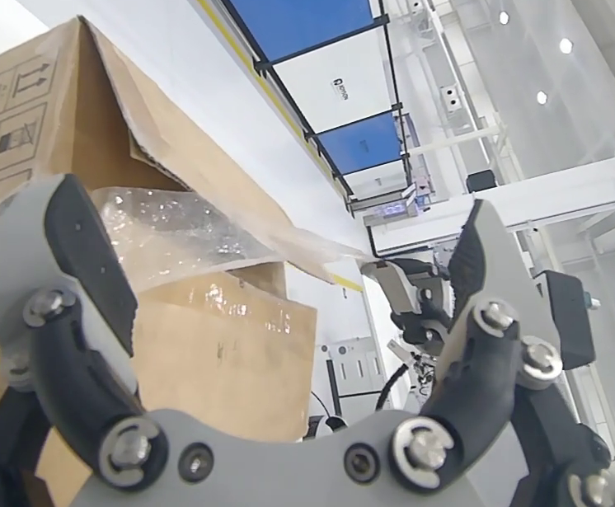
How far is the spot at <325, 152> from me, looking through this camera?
approximately 4491 millimeters
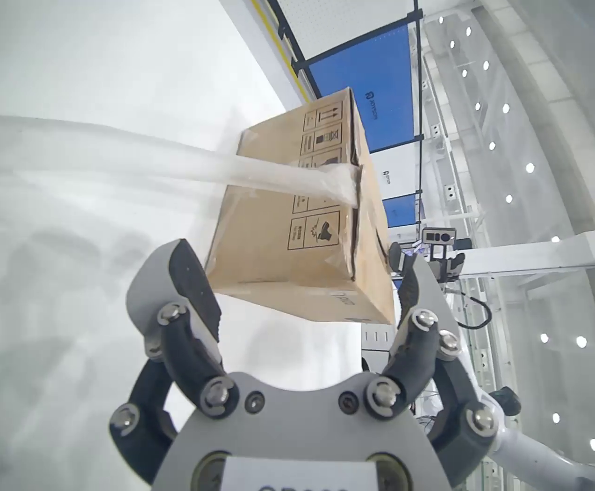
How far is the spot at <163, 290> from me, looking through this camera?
approximately 83 millimeters
